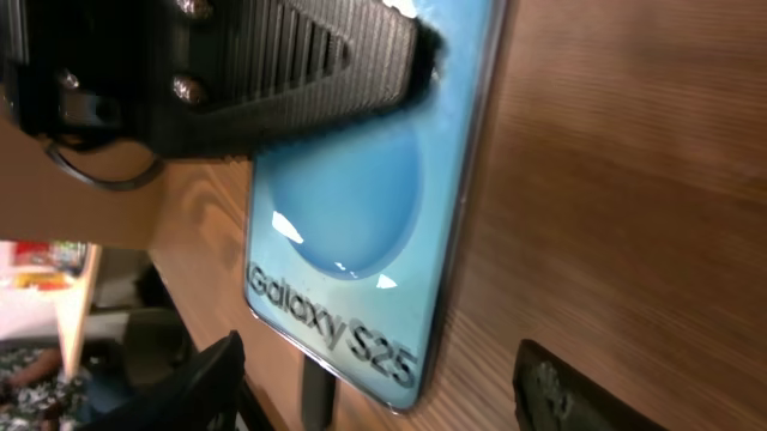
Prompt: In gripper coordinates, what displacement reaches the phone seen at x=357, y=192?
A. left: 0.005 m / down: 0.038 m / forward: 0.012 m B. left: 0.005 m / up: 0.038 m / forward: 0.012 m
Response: B.

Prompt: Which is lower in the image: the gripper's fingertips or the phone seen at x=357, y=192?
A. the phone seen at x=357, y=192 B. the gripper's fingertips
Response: B.

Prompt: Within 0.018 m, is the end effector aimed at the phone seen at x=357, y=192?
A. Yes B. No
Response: B.

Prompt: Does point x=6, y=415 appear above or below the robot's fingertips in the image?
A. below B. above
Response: A.

